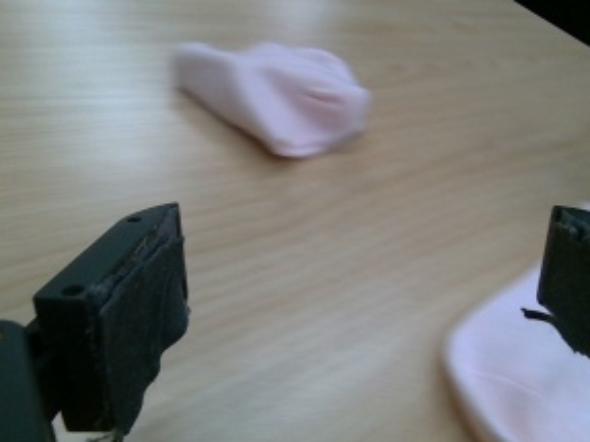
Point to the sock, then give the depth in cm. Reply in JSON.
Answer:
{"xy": [541, 385], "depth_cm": 15.3}

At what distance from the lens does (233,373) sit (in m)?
0.14

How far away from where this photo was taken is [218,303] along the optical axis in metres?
0.15

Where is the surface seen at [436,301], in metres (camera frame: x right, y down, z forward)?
(0.057, 0.032, 0.175)

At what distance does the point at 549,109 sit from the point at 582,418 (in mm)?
270

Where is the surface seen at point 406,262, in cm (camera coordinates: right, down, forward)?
(4.7, 1.7, 18.6)

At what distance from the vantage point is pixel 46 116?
0.20m

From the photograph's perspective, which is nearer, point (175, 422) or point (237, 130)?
point (175, 422)

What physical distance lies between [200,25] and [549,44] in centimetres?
39.1

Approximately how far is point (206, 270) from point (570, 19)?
0.66 m

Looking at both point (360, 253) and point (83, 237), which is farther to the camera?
point (360, 253)

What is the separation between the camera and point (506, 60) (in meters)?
0.40

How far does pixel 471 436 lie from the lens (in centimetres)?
13.9

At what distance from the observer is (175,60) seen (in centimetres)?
23.1

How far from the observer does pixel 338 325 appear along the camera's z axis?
0.513 ft

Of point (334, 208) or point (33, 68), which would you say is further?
point (33, 68)

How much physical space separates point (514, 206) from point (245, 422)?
0.601 feet

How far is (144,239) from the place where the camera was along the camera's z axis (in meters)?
0.08
